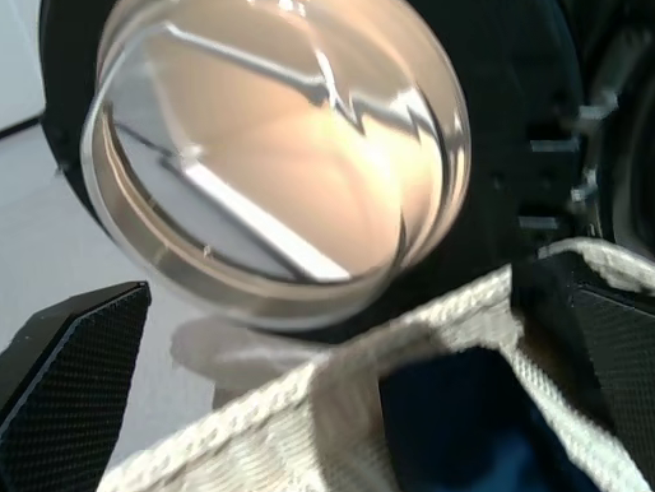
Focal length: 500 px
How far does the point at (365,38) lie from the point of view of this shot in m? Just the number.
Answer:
0.289
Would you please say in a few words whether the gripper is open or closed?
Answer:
It is open.
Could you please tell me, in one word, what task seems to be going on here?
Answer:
Laundry
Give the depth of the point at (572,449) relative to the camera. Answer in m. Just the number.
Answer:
0.290
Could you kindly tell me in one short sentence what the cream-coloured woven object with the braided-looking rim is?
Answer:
It appears to be a basket.
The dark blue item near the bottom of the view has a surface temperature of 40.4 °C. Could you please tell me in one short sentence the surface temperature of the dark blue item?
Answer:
Its surface temperature is 40.4 °C.
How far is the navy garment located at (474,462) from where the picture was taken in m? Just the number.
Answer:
0.272
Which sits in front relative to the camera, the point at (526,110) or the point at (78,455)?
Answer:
point at (78,455)
